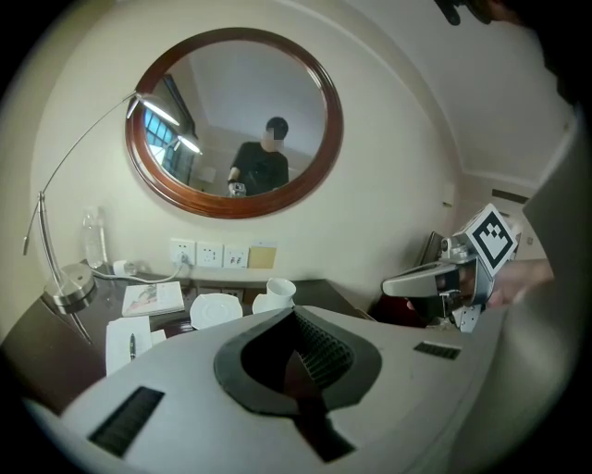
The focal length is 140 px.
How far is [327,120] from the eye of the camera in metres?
0.456

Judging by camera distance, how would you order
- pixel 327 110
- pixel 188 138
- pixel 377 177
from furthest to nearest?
pixel 377 177 > pixel 327 110 > pixel 188 138

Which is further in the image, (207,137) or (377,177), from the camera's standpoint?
(377,177)

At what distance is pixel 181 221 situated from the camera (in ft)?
1.271

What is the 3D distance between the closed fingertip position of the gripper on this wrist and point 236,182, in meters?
0.418

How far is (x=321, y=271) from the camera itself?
2.219 ft

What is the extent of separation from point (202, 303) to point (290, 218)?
0.414m

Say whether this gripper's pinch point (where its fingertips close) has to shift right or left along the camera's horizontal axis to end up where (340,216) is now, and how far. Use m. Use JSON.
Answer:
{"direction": "right", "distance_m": 0.218}

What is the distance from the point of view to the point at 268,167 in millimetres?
438

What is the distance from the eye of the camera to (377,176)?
25.43 inches

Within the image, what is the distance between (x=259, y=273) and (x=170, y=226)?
1.209 feet

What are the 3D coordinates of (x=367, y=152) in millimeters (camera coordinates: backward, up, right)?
(-579, 410, 373)

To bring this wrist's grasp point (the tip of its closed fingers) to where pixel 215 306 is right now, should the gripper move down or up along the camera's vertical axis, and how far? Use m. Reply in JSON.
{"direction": "down", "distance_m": 0.153}

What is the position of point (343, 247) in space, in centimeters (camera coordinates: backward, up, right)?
(-68.7, -6.3, 26.4)

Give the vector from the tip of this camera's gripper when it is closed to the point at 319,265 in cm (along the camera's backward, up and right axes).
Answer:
(-54.8, -9.1, 12.5)

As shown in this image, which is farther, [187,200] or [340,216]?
[340,216]

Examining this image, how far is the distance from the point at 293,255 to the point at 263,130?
488 millimetres

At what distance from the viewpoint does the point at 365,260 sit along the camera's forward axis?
0.801m

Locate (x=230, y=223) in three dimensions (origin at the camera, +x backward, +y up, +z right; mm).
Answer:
(-454, 40, -209)

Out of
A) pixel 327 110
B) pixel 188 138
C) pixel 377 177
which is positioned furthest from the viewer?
pixel 377 177

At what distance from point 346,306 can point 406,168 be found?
0.950 meters

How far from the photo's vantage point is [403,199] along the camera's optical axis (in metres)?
0.800

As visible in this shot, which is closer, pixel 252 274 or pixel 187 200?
pixel 187 200

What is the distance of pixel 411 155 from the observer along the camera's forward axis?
723 millimetres

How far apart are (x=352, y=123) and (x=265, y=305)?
822 mm

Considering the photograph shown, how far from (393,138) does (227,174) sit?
917mm

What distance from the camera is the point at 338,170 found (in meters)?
0.551
